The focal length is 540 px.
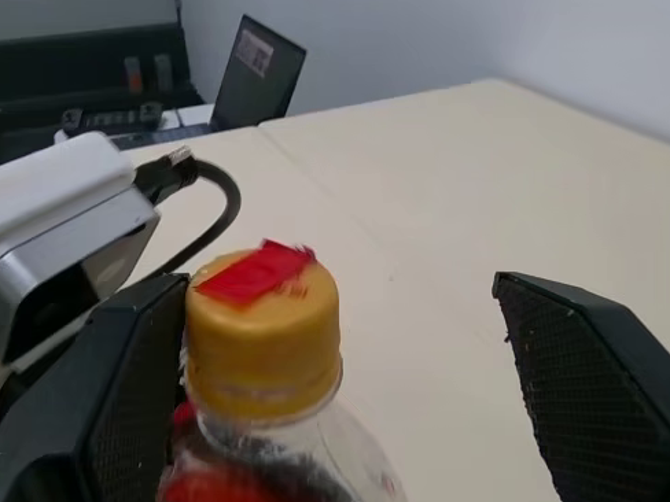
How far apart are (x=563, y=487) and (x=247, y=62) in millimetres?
946

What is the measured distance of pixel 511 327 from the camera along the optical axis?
10.3 centimetres

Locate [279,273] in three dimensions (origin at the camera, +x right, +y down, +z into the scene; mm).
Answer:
(-11, 4, 102)

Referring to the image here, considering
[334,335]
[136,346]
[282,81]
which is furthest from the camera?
[282,81]

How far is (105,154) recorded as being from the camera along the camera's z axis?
0.127 m

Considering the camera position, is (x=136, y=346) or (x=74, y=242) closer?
(x=136, y=346)

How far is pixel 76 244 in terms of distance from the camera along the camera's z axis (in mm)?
118

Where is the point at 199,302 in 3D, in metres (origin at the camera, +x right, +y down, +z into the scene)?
(-0.023, 0.009, 0.093)

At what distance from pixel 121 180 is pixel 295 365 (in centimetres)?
6.9

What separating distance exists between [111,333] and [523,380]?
0.069 meters

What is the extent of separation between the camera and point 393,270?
447 mm

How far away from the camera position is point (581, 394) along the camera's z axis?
0.079 meters

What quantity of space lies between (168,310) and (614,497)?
0.068 meters

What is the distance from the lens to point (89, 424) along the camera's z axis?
5.9 centimetres

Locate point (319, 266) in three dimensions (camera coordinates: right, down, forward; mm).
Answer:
(-3, 3, 107)

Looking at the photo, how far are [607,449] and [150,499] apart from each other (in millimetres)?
62

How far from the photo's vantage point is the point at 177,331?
92mm

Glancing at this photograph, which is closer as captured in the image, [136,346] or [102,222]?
[136,346]

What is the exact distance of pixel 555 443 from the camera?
3.40 inches

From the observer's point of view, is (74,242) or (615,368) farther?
(74,242)

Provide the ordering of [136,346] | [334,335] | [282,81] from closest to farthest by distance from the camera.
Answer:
1. [136,346]
2. [334,335]
3. [282,81]

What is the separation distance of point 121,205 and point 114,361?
0.070 metres

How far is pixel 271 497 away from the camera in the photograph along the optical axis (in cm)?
11.1
